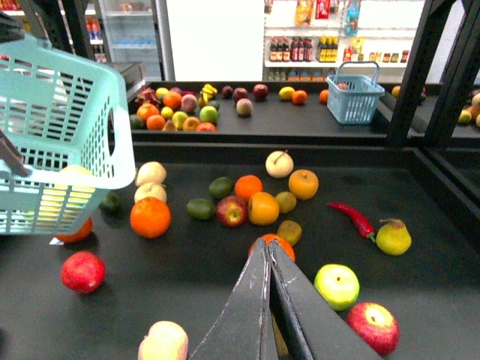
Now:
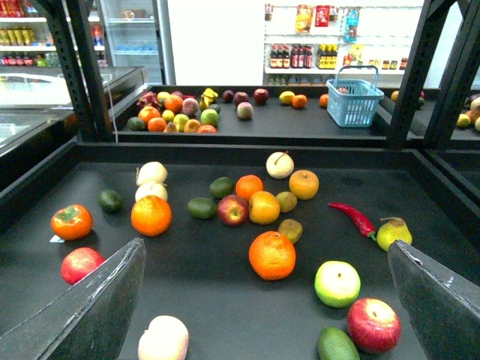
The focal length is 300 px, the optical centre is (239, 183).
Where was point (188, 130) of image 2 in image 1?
[187, 128]
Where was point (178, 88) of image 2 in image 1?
[176, 84]
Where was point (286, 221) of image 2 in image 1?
[285, 223]
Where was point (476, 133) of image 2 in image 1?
[476, 130]
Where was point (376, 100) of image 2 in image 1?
[377, 97]
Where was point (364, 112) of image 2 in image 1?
[364, 109]
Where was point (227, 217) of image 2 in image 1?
[227, 219]
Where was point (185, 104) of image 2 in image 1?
[184, 101]
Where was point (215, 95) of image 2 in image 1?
[214, 91]
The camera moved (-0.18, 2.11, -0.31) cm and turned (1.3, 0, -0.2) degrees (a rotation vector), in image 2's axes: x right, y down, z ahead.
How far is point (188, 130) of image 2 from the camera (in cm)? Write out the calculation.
Same point in image 1: (187, 128)
Lens distortion: small
With the camera's turn undone = (187, 128) rotated by (-1.3, 0, 0.2) degrees = (187, 135)
Disparity in y = 135 − 130 = 5 px, too small to triangulate
Estimated depth ≈ 127.3 cm
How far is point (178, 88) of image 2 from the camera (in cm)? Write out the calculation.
Same point in image 1: (176, 84)
Lens distortion: small
With the camera's turn undone = (176, 84) rotated by (-1.3, 0, 0.2) degrees = (177, 91)
Disparity in y = 91 − 88 = 3 px, too small to triangulate
Estimated depth ≈ 186.0 cm
